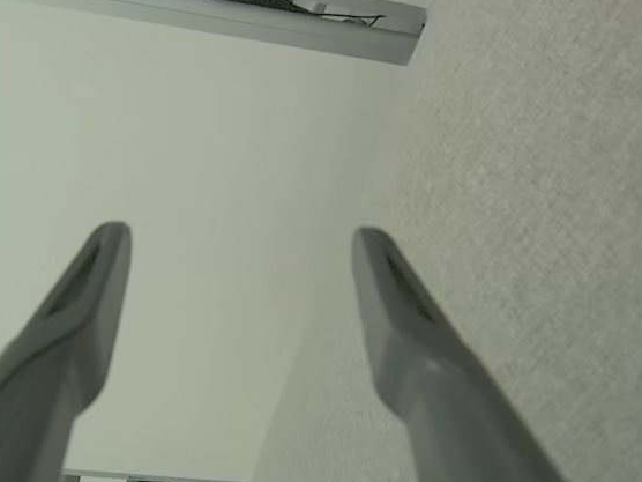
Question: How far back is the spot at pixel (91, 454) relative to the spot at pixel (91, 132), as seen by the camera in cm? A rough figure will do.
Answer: 43

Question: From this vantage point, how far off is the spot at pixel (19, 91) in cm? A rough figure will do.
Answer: 65

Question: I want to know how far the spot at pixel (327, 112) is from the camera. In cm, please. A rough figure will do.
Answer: 72

